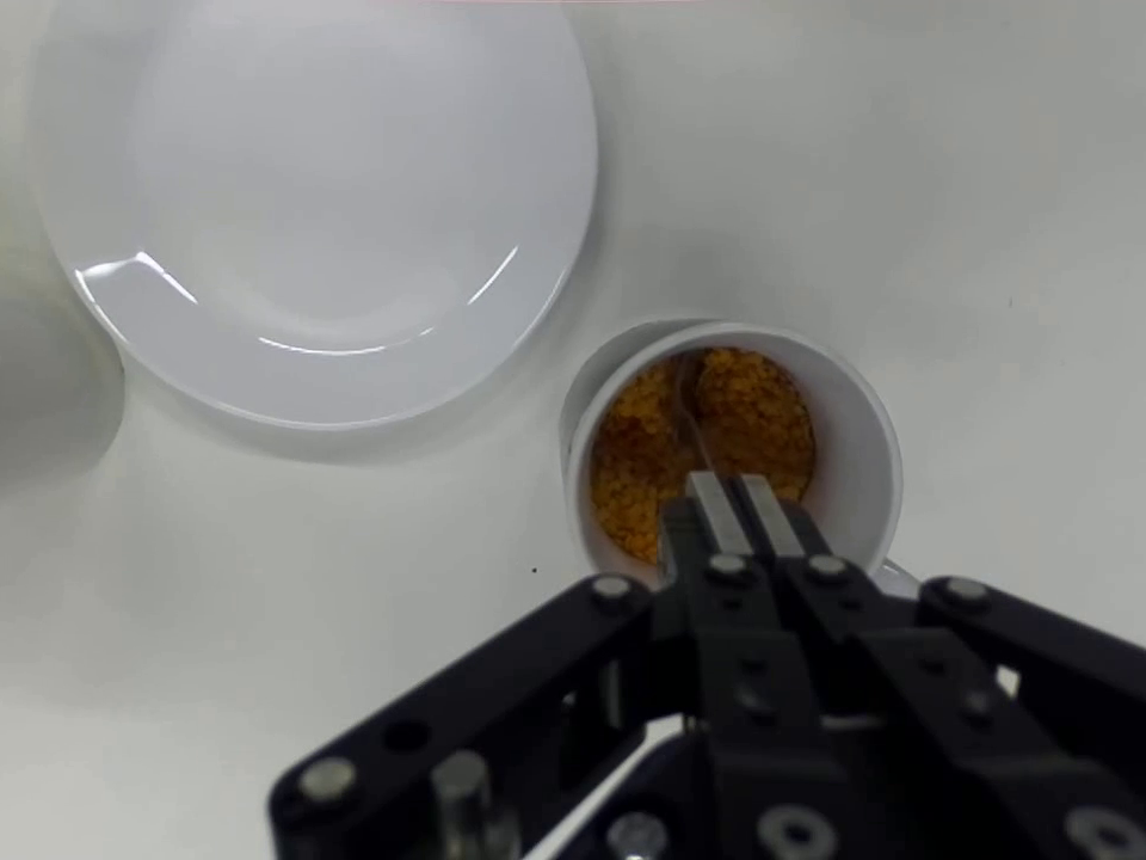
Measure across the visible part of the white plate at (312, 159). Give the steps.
True size ~ 18.6 cm
Opposite edges: (43, 214), (589, 214)
Size in pixels = 589 - 43 = 546 px
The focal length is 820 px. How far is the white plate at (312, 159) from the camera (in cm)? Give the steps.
Depth = focal length * true size / size in pixels = 820 * 18.6 / 546 = 27.9 cm
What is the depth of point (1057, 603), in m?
0.327
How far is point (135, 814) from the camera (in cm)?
32.6
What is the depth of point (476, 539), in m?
0.314
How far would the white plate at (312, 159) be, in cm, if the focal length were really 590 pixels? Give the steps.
Depth = focal length * true size / size in pixels = 590 * 18.6 / 546 = 20.1 cm
